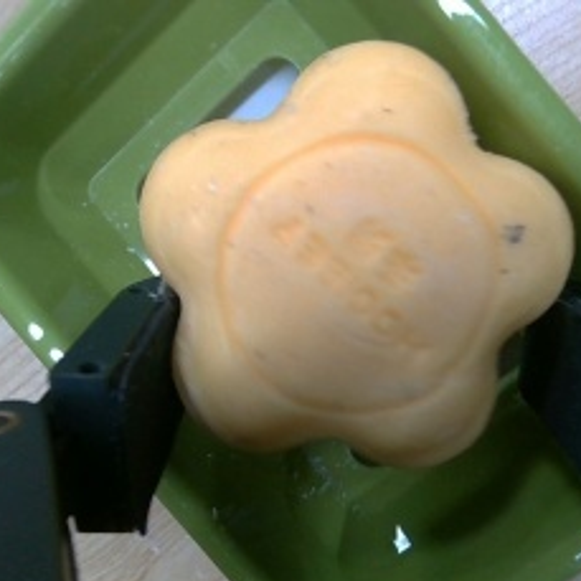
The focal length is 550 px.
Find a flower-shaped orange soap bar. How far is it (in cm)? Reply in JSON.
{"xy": [359, 244], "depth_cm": 6.2}
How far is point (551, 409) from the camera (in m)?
0.08
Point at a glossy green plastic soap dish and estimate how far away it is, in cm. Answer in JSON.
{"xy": [326, 531], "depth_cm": 12.2}
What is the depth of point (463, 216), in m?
0.06
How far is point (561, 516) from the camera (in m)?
0.09
